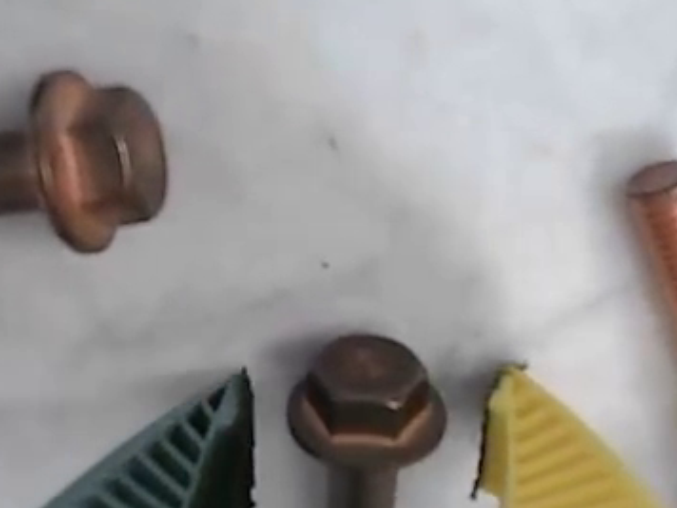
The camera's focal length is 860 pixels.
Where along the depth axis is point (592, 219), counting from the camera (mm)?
118 millimeters
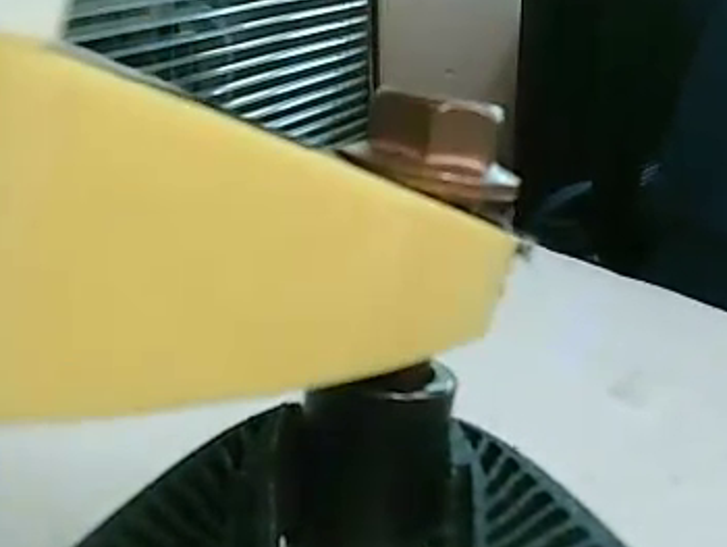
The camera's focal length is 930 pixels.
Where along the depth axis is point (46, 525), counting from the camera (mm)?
301 millimeters
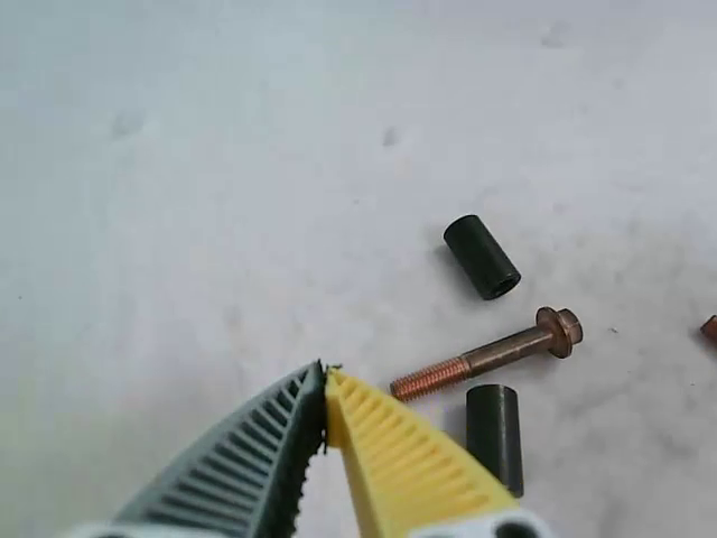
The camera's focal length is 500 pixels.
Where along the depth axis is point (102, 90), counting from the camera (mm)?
286 millimeters
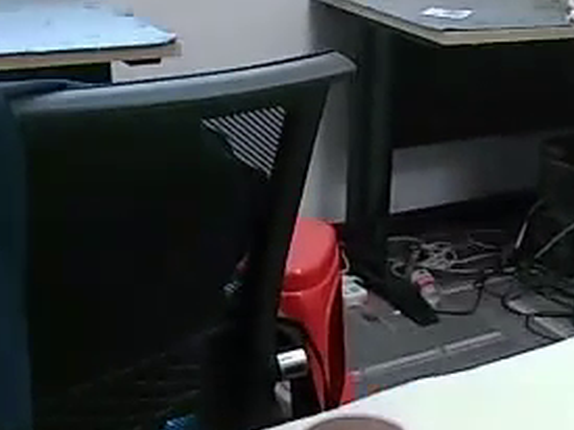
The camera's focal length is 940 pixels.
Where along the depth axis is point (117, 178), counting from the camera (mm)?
641 millimeters
